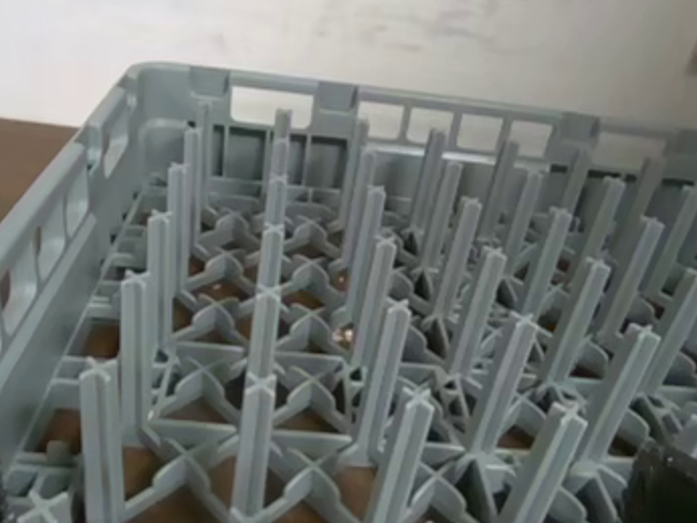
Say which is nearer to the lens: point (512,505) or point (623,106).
point (512,505)
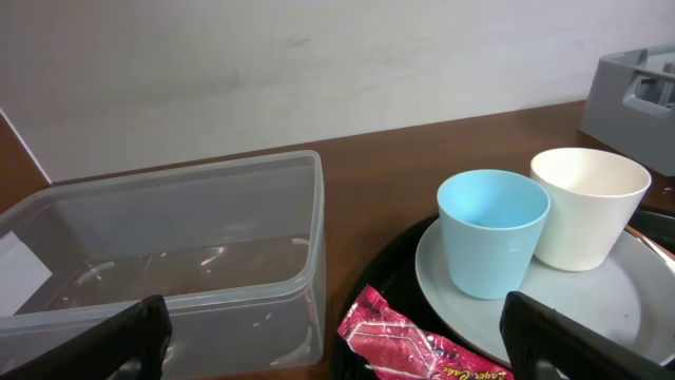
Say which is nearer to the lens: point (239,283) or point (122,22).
point (239,283)
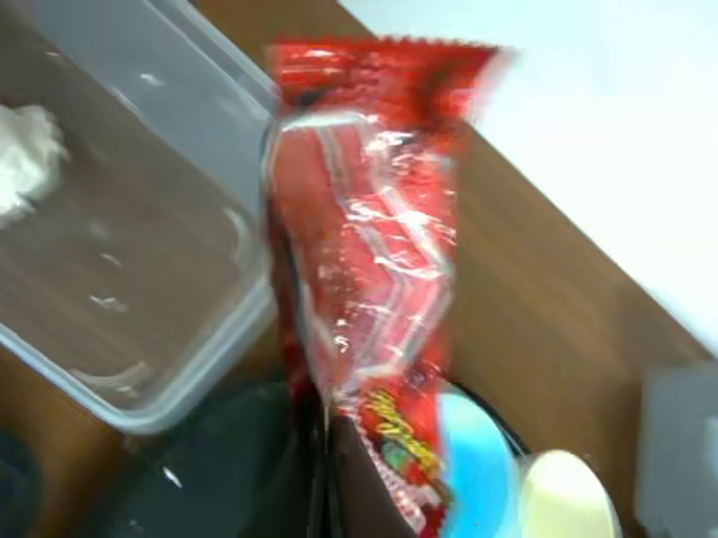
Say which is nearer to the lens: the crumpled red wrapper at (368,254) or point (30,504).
crumpled red wrapper at (368,254)
